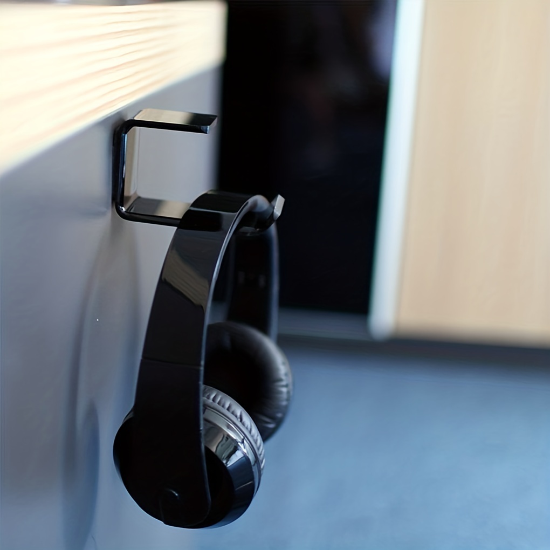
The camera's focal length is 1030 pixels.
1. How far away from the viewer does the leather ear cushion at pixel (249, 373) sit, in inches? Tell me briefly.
It's roughly 27.6 inches from the lens.
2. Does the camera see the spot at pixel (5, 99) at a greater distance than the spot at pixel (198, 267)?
No.
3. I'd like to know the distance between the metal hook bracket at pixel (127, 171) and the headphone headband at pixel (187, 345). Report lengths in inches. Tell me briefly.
4.4 inches
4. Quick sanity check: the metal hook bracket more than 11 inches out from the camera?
Yes.
